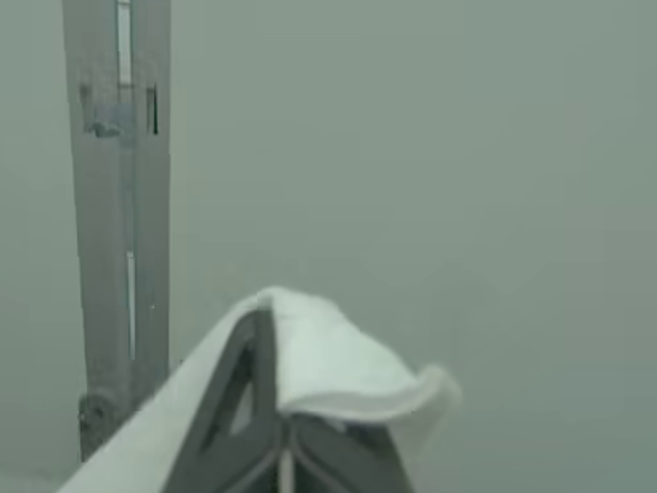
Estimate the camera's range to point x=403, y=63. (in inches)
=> 22.0 inches
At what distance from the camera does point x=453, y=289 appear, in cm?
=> 61.8 centimetres
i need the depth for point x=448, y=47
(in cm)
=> 55.4 centimetres
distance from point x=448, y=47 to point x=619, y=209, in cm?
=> 16.9 centimetres
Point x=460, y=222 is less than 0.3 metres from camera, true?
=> no
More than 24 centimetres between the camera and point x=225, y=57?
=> yes
